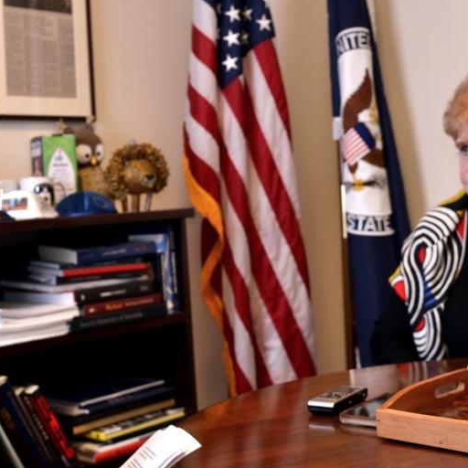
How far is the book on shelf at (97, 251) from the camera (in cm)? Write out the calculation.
Edges: (38, 256), (157, 250)
Real span ≈ 30.7 cm
Span in the image = √((157 - 38)² + (256 - 250)²) = 119 px
Focal length ≈ 890 px
Depth = focal length · real span / span in the image = 890 · 30.7 / 119 = 229.6 cm
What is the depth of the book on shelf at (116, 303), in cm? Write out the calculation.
Edges: (80, 311), (162, 297)
Real span ≈ 21.3 cm
Span in the image = √((162 - 80)² + (311 - 297)²) = 83 px
Depth = focal length · real span / span in the image = 890 · 21.3 / 83 = 228.4 cm
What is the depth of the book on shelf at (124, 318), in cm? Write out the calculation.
Edges: (70, 324), (166, 308)
Real span ≈ 24.9 cm
Span in the image = √((166 - 70)² + (324 - 308)²) = 97 px
Depth = focal length · real span / span in the image = 890 · 24.9 / 97 = 228.5 cm
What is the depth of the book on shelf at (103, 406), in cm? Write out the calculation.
Edges: (52, 411), (173, 388)
Real span ≈ 31.5 cm
Span in the image = √((173 - 52)² + (411 - 388)²) = 123 px
Depth = focal length · real span / span in the image = 890 · 31.5 / 123 = 227.9 cm
